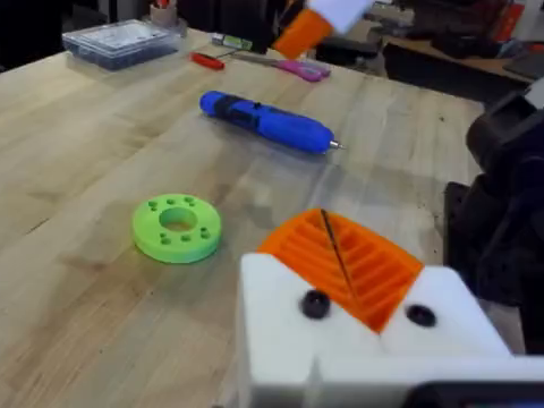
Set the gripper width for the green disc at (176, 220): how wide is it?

8.4 centimetres

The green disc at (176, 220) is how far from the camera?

43.0 centimetres

